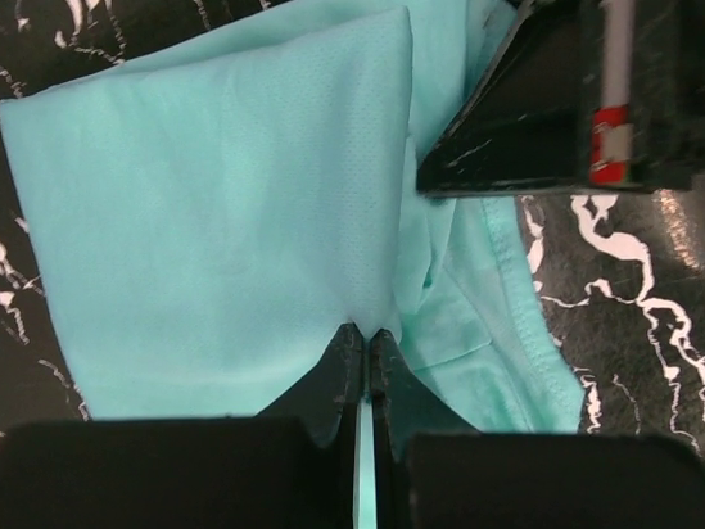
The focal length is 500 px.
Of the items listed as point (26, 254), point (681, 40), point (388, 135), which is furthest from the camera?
point (26, 254)

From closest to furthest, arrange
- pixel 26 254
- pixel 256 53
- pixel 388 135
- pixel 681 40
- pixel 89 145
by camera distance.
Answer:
pixel 681 40 → pixel 388 135 → pixel 256 53 → pixel 89 145 → pixel 26 254

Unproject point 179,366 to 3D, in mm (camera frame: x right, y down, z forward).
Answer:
(-75, 44, 219)

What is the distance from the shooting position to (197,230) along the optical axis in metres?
0.209

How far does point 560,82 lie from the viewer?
16.0 cm

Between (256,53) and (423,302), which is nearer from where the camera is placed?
(256,53)

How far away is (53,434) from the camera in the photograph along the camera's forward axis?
0.034 m

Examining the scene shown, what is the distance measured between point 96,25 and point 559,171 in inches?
7.71

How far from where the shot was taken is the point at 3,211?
239 mm

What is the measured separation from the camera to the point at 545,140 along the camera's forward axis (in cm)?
16.3

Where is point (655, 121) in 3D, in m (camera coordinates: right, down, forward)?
(0.077, -0.036, 0.123)

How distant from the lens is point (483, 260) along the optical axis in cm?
22.1

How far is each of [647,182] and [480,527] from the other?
13.1 cm

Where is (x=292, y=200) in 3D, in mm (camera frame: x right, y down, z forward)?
(-22, -23, 184)

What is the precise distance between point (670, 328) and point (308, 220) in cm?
18.1

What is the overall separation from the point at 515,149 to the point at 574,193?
1.16 inches

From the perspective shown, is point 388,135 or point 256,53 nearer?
point 388,135

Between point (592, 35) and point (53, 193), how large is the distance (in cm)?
21.5

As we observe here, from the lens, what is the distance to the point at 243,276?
0.202 metres

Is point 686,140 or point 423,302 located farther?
point 423,302

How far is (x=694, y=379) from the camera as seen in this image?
235 mm

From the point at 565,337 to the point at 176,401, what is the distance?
183 mm

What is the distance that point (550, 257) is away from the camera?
0.226 m
